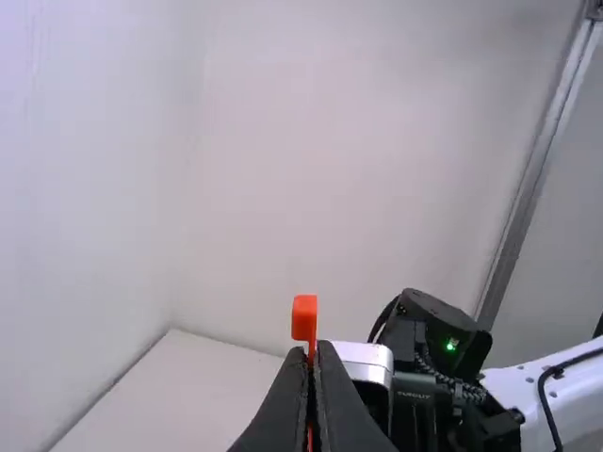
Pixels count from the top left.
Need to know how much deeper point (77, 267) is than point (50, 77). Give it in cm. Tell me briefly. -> Along the optical axis, point (77, 267) is offset behind point (50, 77) by 13.2 cm.
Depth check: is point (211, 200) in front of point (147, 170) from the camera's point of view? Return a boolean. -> false
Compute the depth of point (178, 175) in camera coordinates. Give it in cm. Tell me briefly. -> Relative to the camera, point (178, 175) sits at a depth of 90.8 cm.
